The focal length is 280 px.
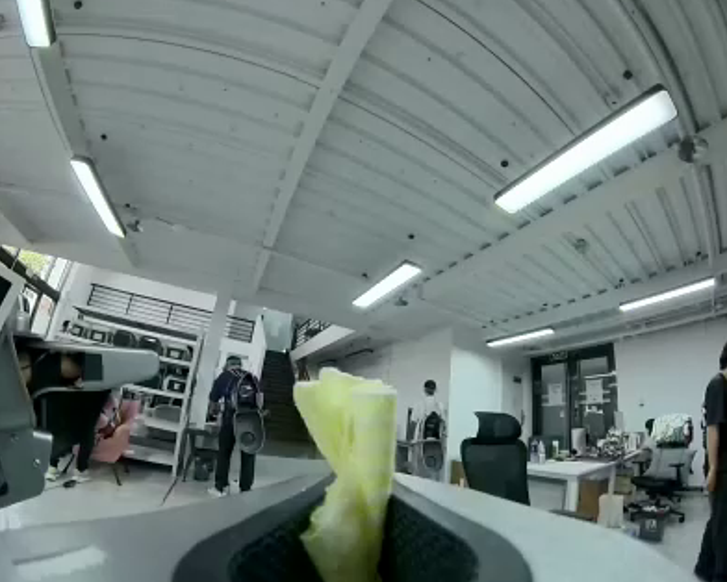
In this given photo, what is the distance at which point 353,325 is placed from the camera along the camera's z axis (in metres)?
4.84

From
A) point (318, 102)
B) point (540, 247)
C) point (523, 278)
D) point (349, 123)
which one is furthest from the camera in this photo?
point (523, 278)

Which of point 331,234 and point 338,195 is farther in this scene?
point 331,234

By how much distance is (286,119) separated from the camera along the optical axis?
69.15 inches

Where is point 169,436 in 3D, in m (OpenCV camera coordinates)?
(-2.743, 1.953, 3.095)

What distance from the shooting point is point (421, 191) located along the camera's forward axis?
7.455ft

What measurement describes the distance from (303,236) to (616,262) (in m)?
3.52

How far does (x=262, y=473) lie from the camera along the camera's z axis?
3.44 meters

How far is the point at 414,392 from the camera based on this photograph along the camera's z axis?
4909 mm

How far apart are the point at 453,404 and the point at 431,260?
8.332 ft

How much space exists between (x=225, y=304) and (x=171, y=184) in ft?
6.90

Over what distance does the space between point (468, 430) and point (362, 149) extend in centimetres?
439.0

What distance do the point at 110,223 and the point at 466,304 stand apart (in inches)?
180.27

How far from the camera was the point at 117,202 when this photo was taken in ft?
8.14

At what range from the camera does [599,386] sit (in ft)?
13.12

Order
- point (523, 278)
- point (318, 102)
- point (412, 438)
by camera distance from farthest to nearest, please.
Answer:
point (412, 438)
point (523, 278)
point (318, 102)

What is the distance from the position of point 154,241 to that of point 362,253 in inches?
106.15

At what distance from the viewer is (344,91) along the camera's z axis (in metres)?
1.57

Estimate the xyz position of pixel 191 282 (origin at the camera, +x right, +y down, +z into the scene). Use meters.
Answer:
(-2.569, -0.187, 3.844)

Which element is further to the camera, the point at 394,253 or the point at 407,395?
the point at 407,395

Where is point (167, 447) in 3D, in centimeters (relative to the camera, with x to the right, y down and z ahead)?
(-272.1, 206.7, 297.8)

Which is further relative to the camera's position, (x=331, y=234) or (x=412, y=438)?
(x=412, y=438)

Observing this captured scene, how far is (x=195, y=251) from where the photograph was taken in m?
3.35
